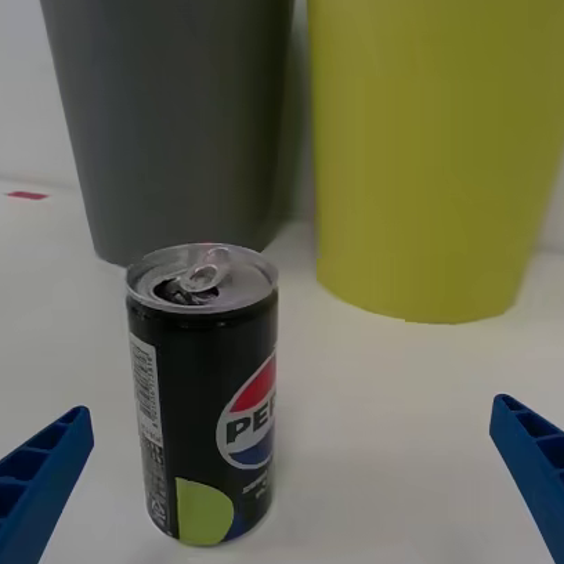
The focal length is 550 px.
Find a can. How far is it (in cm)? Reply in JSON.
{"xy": [203, 339], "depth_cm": 16.8}
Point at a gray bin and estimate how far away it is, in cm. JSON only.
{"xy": [173, 94], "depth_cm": 36.9}
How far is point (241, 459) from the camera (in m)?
0.192
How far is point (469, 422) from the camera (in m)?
0.280
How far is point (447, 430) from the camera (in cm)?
27.3
